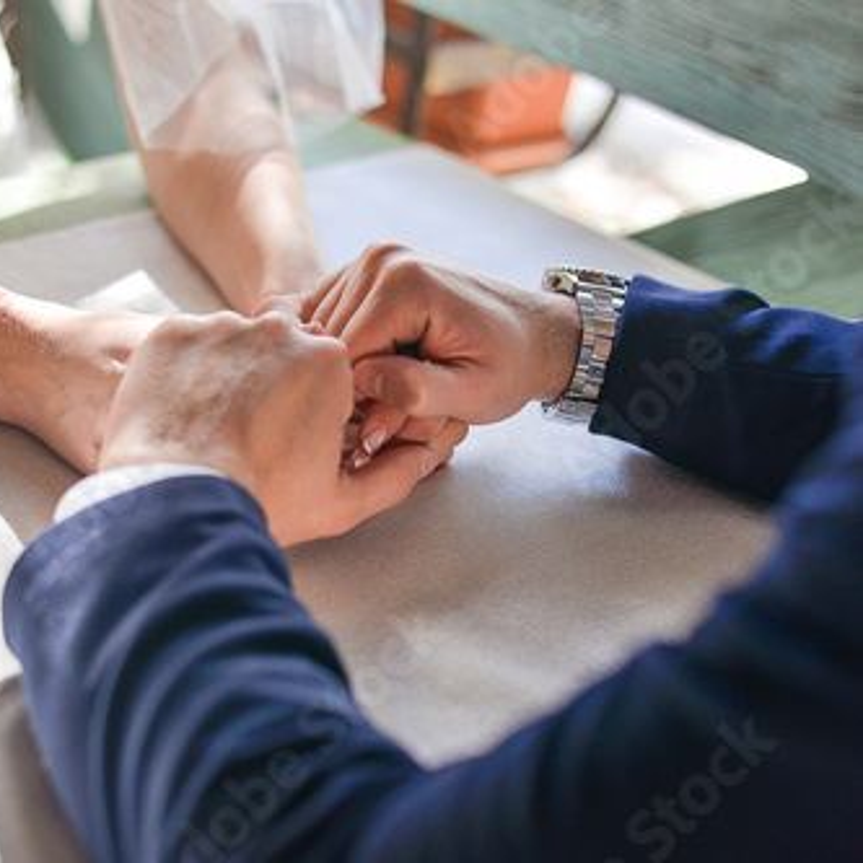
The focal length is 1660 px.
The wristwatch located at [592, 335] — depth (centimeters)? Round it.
About 71 centimeters
